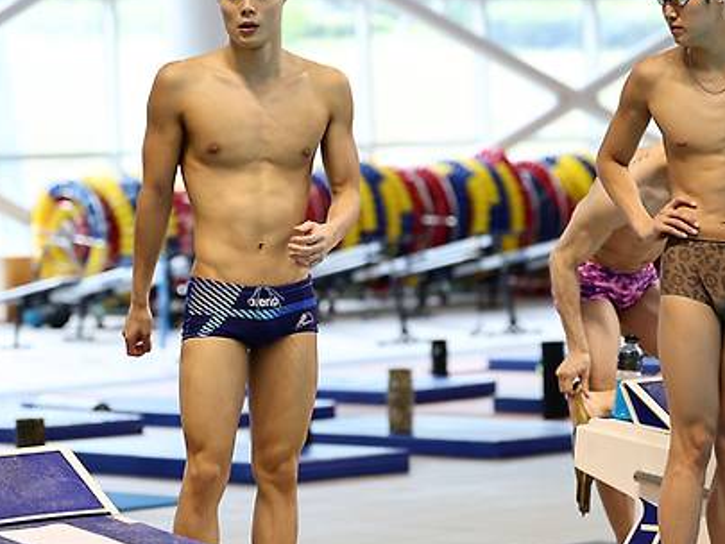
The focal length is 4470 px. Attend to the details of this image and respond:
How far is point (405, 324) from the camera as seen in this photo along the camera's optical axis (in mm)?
43168

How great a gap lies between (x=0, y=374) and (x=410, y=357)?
423 centimetres

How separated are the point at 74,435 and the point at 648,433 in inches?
519

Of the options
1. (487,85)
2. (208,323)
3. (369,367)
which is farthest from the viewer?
(487,85)

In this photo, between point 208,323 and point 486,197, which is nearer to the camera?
point 208,323

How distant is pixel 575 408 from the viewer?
49.4 ft

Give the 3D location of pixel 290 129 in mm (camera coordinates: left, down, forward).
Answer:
(195, -388, 12179)

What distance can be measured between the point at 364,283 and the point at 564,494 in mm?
30692

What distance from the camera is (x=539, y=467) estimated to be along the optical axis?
24.3 meters

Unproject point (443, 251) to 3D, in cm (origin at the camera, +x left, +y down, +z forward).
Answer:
(-86, -22, 4790)

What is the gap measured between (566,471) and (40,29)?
1331 inches

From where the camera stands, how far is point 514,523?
65.9ft

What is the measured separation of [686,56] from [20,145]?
44169 mm

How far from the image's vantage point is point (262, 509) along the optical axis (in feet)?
39.9

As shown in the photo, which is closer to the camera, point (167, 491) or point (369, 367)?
point (167, 491)

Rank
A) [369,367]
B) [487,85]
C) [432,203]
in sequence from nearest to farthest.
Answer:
1. [369,367]
2. [432,203]
3. [487,85]

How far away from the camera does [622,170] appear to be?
1317 cm

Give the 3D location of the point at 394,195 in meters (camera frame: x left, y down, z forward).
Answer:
(-0.36, -0.85, 49.76)

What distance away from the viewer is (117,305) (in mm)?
49524

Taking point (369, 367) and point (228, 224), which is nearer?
point (228, 224)

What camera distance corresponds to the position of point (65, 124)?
57.5 metres

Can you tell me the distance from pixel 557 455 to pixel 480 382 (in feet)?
22.6

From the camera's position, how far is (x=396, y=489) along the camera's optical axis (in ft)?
75.0
